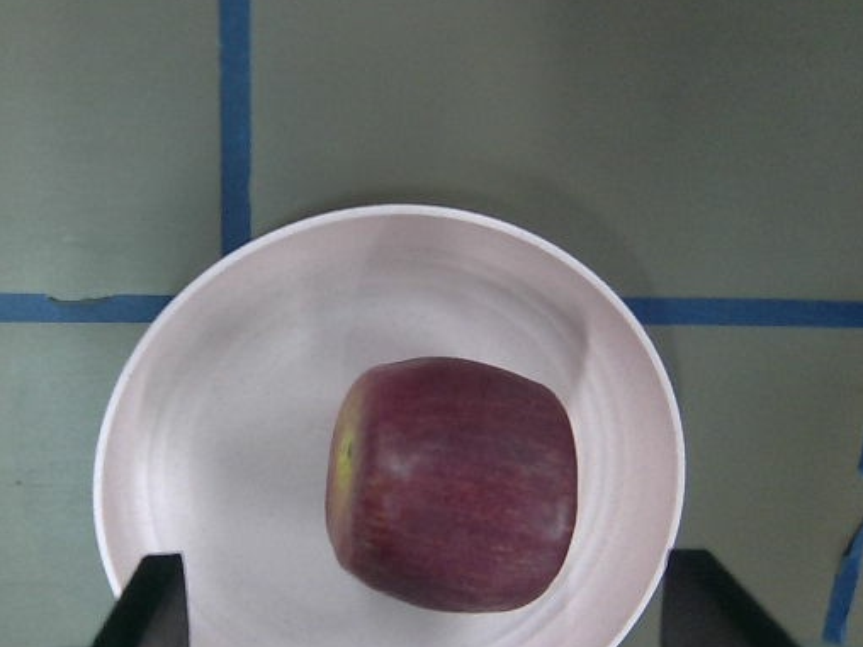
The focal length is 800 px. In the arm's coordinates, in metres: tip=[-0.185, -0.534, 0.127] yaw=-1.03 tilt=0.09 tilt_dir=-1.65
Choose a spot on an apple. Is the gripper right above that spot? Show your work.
Apple: at (451, 484)
Spot straight below the gripper: (400, 481)
Offset right in the picture ≈ 0.013 m
Offset up in the picture ≈ 0.000 m
Picture right, in the arm's axes = (cos(yaw), sin(yaw)) = (cos(-1.03), sin(-1.03)) = (0.515, -0.857)
Picture up, in the arm's axes = (-sin(yaw), cos(yaw)) = (0.857, 0.515)
Move = offset right · picture right + offset up · picture up = 0.013 · (0.515, -0.857) + 0.000 · (0.857, 0.515) = (0.007, -0.011) m
Target = tip + move = (-0.185, -0.534) + (0.007, -0.011) = (-0.178, -0.545) m
Distance to move = √(0.007² + (-0.011)²) = 0.013 m
Lined up (within 0.02 m)? 0.013 < 0.02, so yes
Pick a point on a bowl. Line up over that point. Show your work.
Bowl: at (236, 379)
Spot straight below the gripper: (400, 481)
Offset right in the picture ≈ -0.049 m
Offset up in the picture ≈ 0.011 m
Picture right, in the arm's axes = (cos(yaw), sin(yaw)) = (cos(-1.03), sin(-1.03)) = (0.515, -0.857)
Picture up, in the arm's axes = (-sin(yaw), cos(yaw)) = (0.857, 0.515)
Move = offset right · picture right + offset up · picture up = -0.049 · (0.515, -0.857) + 0.011 · (0.857, 0.515) = (-0.016, 0.048) m
Target = tip + move = (-0.185, -0.534) + (-0.016, 0.048) = (-0.201, -0.486) m
Distance to move = √((-0.016)² + 0.048²) = 0.051 m
Already lined up (within 0.02 m)? 0.051 ≥ 0.02, so no
